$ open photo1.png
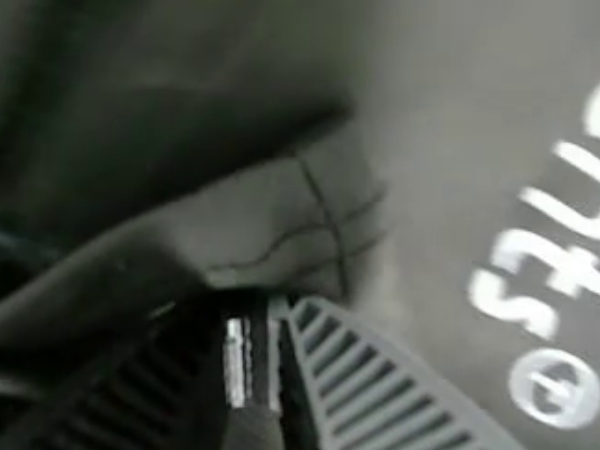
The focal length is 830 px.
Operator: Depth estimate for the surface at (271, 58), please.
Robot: 13.0 cm
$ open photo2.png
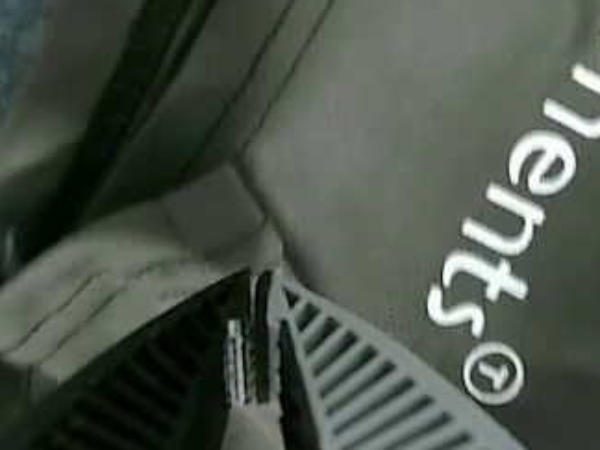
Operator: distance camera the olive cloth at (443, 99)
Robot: 15.6 cm
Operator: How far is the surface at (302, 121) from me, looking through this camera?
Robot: 15.5 cm
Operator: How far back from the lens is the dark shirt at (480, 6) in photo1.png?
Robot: 13.0 cm
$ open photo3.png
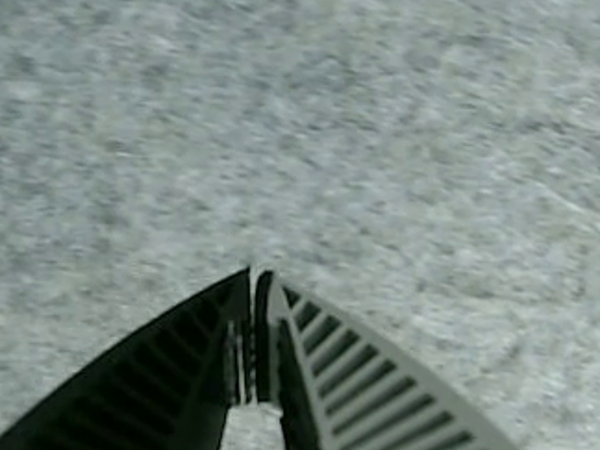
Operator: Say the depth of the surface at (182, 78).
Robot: 19.1 cm
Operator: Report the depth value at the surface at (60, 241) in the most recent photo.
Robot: 20.9 cm
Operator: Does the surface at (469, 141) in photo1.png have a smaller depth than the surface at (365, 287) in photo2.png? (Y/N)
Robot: Y
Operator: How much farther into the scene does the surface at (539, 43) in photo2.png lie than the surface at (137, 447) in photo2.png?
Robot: 6.0 cm
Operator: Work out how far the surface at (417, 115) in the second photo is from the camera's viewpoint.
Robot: 15.7 cm
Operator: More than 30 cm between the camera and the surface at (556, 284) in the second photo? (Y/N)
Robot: N
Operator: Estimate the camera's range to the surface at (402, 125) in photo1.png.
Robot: 13.6 cm
